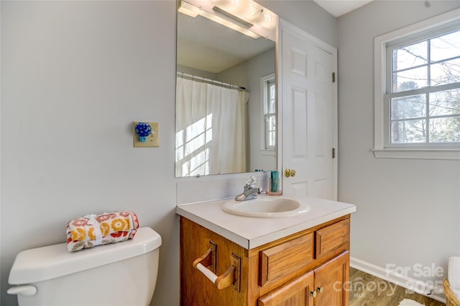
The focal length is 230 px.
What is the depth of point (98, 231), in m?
0.88
